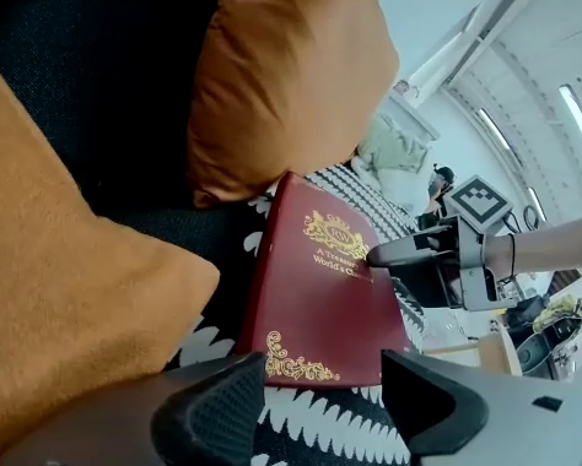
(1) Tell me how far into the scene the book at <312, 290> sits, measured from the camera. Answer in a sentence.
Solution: In this image, the depth of the book at <312, 290> is roughly 16.0 centimeters.
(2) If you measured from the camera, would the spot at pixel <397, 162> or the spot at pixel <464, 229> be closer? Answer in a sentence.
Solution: The spot at pixel <397, 162> and the spot at pixel <464, 229> differ in depth, and the closer of them is the spot at pixel <464, 229>.
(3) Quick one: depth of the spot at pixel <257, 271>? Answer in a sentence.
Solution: The picture puts the spot at pixel <257, 271> at a depth of 15.9 centimeters.
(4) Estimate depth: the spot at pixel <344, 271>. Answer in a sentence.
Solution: The range from the camera to the spot at pixel <344, 271> is 19.4 centimeters.
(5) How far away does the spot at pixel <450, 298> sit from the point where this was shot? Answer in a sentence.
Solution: The depth of the spot at pixel <450, 298> is 17.1 centimeters.
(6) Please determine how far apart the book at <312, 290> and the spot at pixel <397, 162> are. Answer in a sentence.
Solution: distance from the book at <312, 290> to the spot at pixel <397, 162> is roughly 63.0 centimeters
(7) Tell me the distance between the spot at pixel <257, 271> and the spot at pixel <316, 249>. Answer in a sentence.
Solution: distance from the spot at pixel <257, 271> to the spot at pixel <316, 249> is roughly 6.9 centimeters
